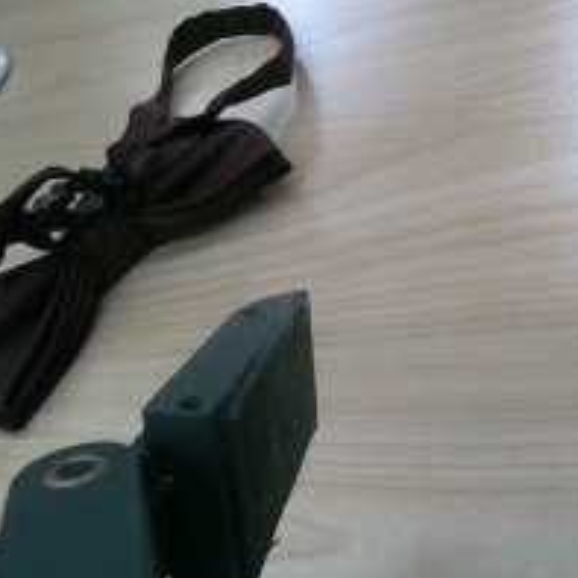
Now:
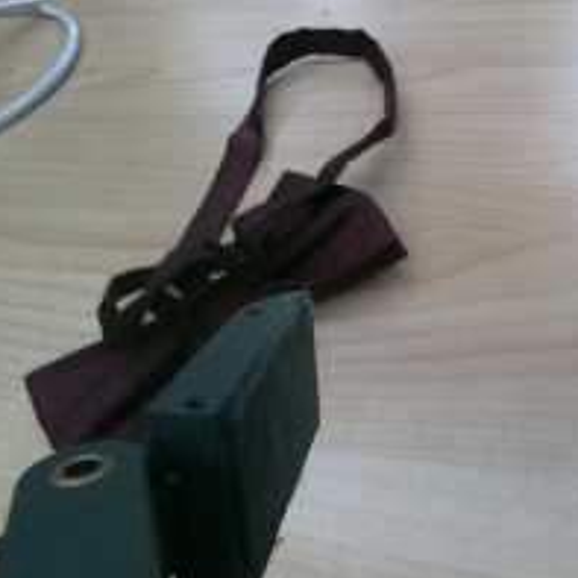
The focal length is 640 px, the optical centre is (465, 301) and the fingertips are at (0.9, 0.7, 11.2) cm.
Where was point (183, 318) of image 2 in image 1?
[57, 245]
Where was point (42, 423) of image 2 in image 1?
out of view
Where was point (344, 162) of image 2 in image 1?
[232, 102]
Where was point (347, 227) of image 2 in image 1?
[230, 153]
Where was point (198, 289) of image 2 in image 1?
[60, 208]
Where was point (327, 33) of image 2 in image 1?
[231, 12]
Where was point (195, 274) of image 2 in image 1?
[54, 191]
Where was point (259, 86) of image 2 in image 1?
[166, 68]
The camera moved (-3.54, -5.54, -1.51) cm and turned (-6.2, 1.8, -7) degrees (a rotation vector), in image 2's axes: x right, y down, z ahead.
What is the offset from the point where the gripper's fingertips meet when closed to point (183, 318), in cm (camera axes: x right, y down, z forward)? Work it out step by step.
Match in image 1: (57, 245)
Lens distortion: small
Corrected for the turn = (57, 245) rotated by (6.2, -1.8, 7) degrees = (34, 119)
Parallax in y = 119 - 318 = -199 px
Pixels from centre = 119 - 301 = -182 px
Depth = (focal length * move down - pixels from centre * move ahead) / parallax = (640 * (-5.54) - (-182) * (-1.51)) / (-199) = (-3545.6 - 274.82) / (-199) = -3820.42 / (-199) = 19.2 cm
Right of the camera = (x - centre x) * depth / focal length = (183 - 465) * 19.2 / 640 = -8.5 cm
Down from the camera = (y - centre y) * depth / focal length = (318 - 301) * 19.2 / 640 = 0.5 cm
From the fingertips = (right, down, depth) - fingertips = (-8.5, 0.5, 19.2) - (0.9, 0.7, 11.2) = (-9.4, -0.2, 8.0) cm
If I closed now, would that point be between the fingertips? no
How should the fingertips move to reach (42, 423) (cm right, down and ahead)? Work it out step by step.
Match in image 1: out of view, so can't triangulate
Estimated depth ~ 18.1 cm
Right of the camera = (x - centre x) * depth / focal length = (42 - 465) * 18.1 / 640 = -12.0 cm
Down from the camera = (y - centre y) * depth / focal length = (423 - 301) * 18.1 / 640 = 3.5 cm
From the fingertips = (right, down, depth) - fingertips = (-12.0, 3.5, 18.1) - (0.9, 0.7, 11.2) = (-12.9, 2.8, 6.9) cm
If I closed now, would that point be between the fingertips? no
